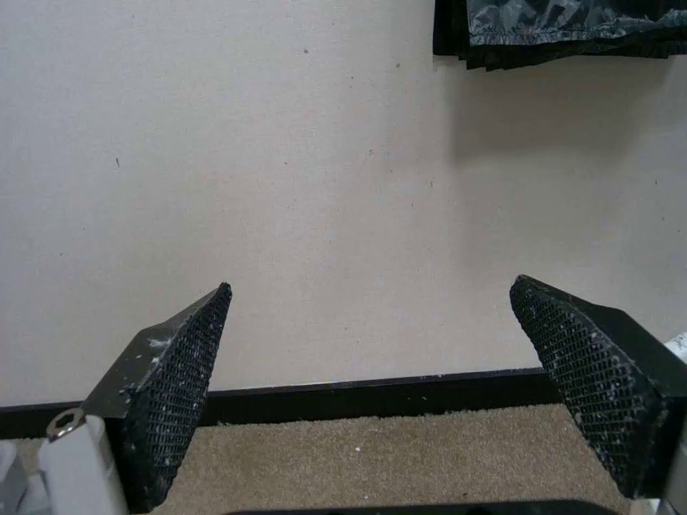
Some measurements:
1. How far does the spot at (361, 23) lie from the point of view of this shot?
393 millimetres
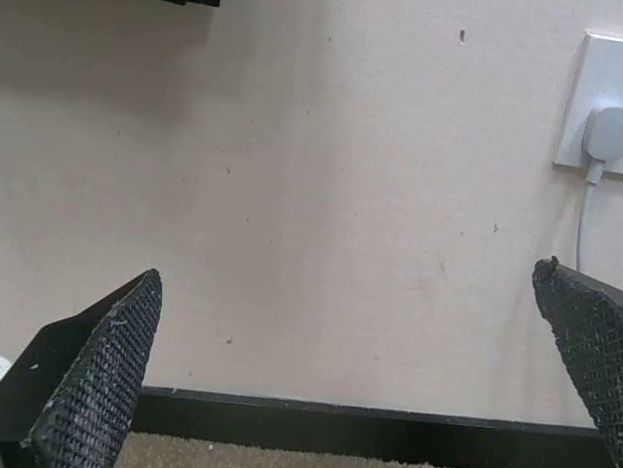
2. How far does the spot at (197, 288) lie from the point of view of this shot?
486 millimetres
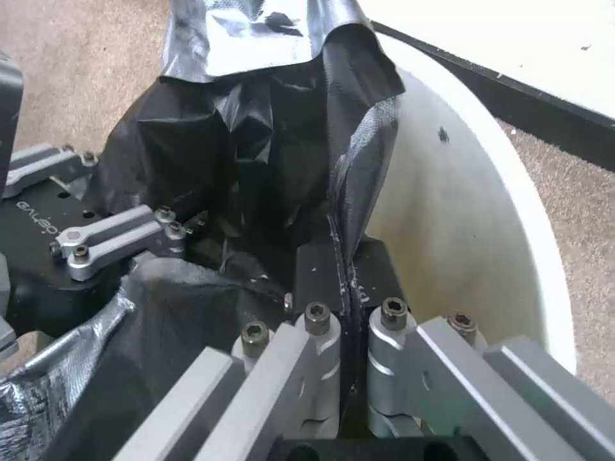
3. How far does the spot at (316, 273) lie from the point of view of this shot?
110 millimetres
